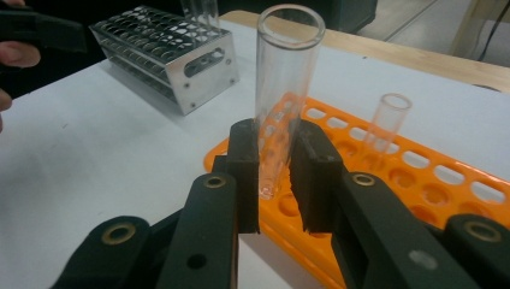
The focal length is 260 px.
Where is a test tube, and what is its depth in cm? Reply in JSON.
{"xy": [396, 105], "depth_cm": 14.1}
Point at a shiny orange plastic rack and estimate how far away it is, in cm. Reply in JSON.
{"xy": [443, 189], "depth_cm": 17.2}
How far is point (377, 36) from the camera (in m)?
1.867
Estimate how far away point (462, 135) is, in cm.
26.3
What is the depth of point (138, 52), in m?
0.328
